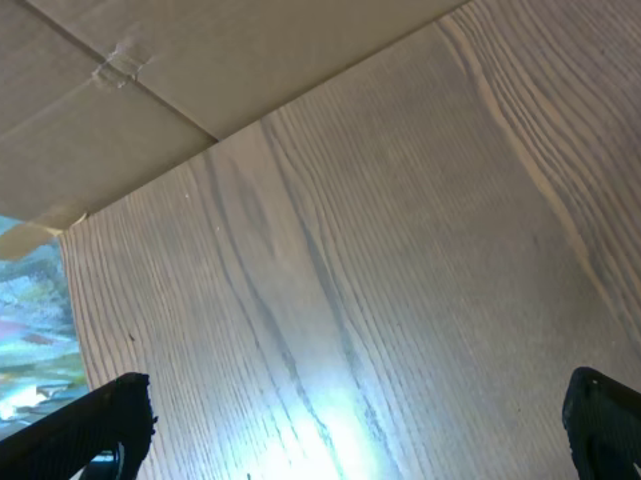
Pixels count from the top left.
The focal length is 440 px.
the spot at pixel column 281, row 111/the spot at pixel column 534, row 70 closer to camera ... The spot at pixel column 534, row 70.
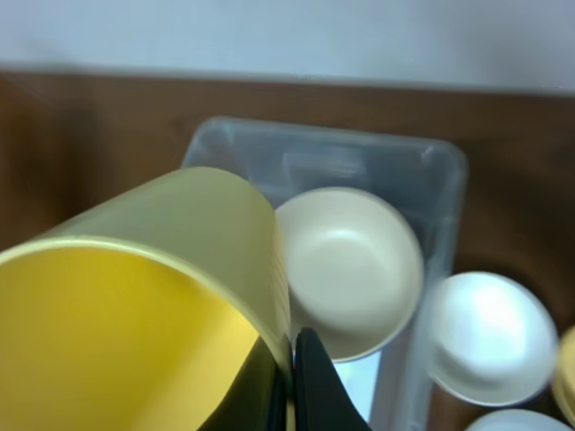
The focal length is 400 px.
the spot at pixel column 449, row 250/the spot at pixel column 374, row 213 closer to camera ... The spot at pixel column 449, row 250.
